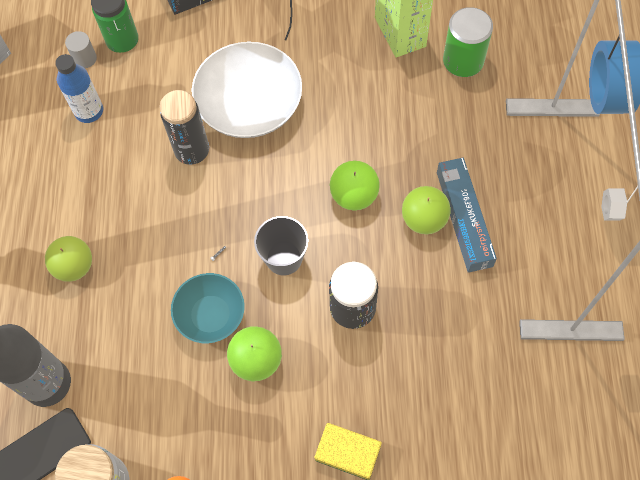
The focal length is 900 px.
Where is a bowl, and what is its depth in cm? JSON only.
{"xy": [207, 308], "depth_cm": 144.9}
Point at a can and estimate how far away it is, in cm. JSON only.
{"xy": [467, 41], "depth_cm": 151.0}
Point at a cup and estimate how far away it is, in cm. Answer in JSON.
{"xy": [281, 244], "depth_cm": 148.9}
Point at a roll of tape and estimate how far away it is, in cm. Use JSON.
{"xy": [615, 77], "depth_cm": 123.2}
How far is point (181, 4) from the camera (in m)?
1.658
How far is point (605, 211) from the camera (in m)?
1.176
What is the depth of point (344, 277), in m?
1.343
